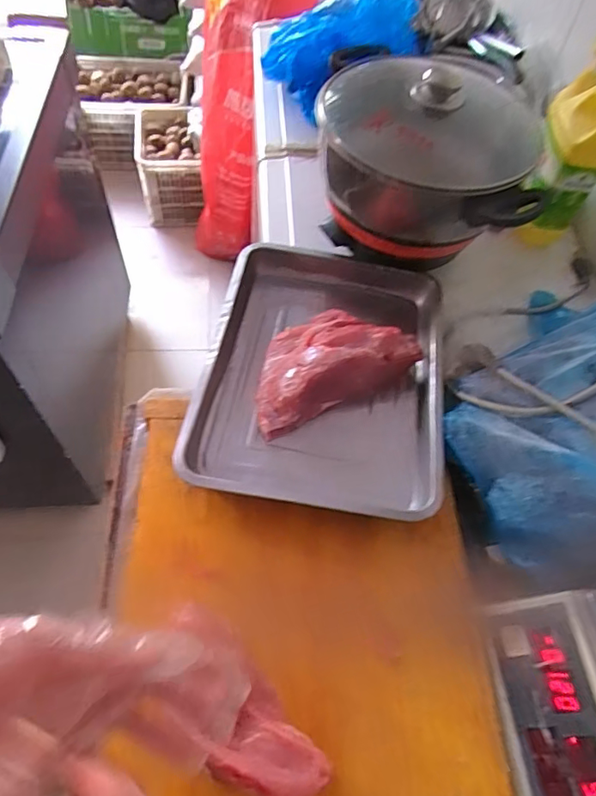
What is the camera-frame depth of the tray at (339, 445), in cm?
65.9
